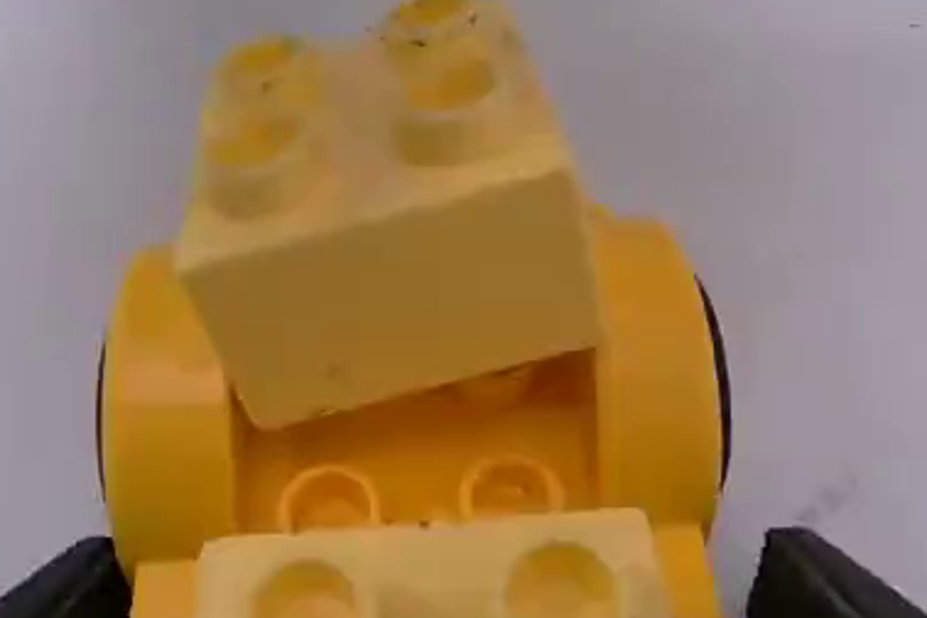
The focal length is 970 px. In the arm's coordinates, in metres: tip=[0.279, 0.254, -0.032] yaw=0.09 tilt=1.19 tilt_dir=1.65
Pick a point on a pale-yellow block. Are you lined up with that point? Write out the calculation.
Pale-yellow block: at (393, 251)
Going straight down, the gripper lands at: (448, 587)
Gap right in the image ≈ -0.005 m
Gap up in the image ≈ 0.011 m
Image right, in the arm's axes = (cos(yaw), sin(yaw)) = (cos(0.09), sin(0.09)) = (0.996, 0.090)
Image up, in the arm's axes = (-sin(yaw), cos(yaw)) = (-0.090, 0.996)
Move = gap right × image right + gap up × image up = -0.005 × (0.996, 0.090) + 0.011 × (-0.090, 0.996) = (-0.006, 0.011) m
Goal = tip + move = (0.279, 0.254) + (-0.006, 0.011) = (0.273, 0.265) m
Distance to move = √((-0.006)² + 0.011²) = 0.013 m
Lined up (within 0.02 m)? 0.013 < 0.02, so yes
